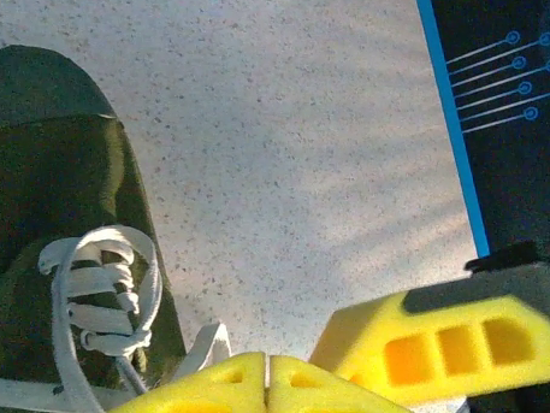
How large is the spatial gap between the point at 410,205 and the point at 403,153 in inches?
2.41

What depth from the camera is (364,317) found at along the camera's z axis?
0.370 ft

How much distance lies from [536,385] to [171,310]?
0.156m

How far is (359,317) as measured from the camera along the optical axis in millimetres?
115

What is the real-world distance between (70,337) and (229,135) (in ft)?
0.693

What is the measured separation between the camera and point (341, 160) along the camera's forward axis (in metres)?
0.448

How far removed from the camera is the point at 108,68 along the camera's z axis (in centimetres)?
27.8

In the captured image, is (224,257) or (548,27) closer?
(224,257)

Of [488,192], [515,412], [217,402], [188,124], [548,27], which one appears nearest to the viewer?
[217,402]

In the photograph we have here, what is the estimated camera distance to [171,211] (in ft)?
0.962

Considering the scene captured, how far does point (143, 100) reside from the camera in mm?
292

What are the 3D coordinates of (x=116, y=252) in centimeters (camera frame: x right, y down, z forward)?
(-6.5, 1.9, 19.0)

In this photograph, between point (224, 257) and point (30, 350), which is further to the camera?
point (224, 257)

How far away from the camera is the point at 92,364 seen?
6.89 inches

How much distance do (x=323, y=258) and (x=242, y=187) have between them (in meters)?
0.104

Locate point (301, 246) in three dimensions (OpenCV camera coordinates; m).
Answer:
(0.021, 0.032, 0.381)

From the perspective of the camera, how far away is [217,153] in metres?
0.331

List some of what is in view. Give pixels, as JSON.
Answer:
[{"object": "lace", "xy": [118, 337]}]
